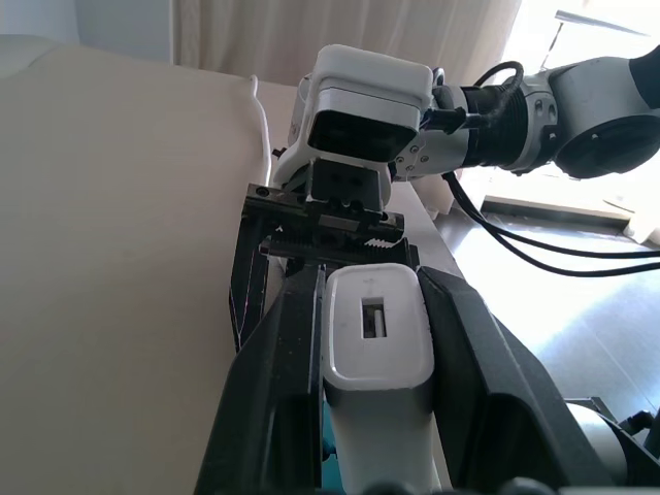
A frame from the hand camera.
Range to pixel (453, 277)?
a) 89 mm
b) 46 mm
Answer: a)
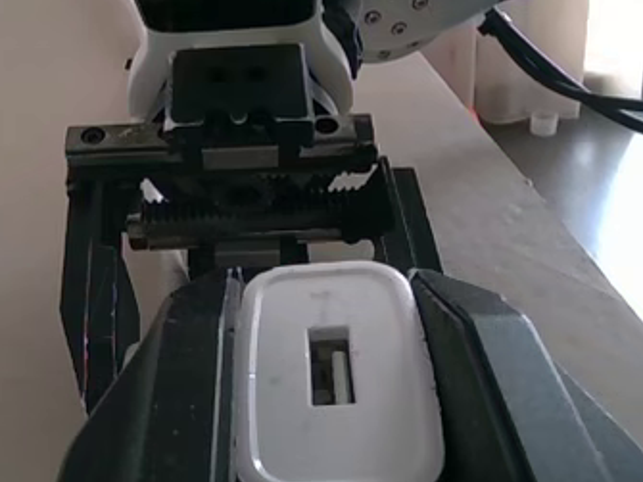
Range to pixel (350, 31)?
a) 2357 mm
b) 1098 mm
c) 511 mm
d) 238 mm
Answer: d)
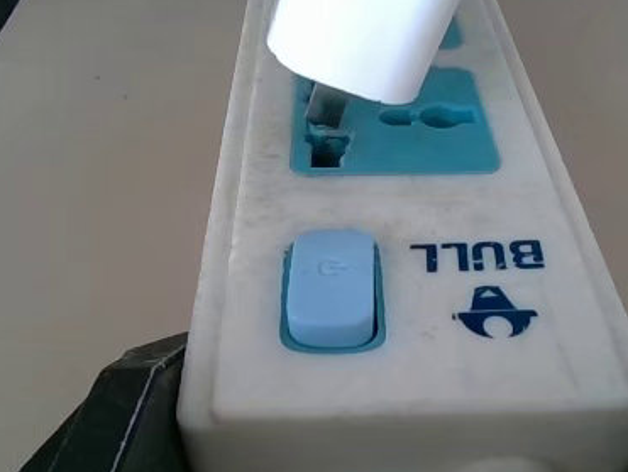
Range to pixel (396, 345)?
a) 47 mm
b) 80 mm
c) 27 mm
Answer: b)
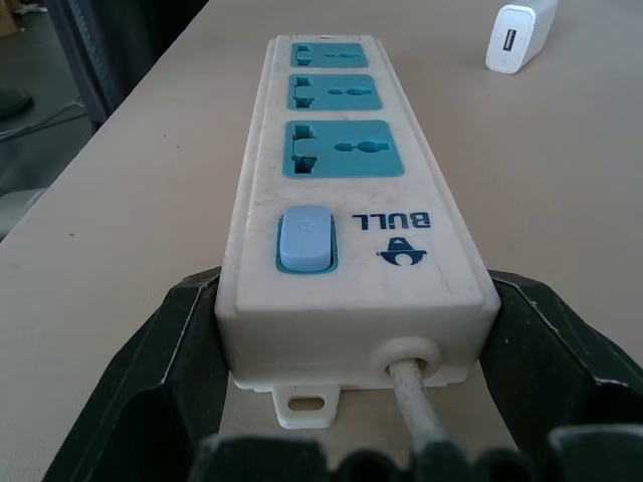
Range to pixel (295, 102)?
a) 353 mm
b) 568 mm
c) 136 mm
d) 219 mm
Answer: c)
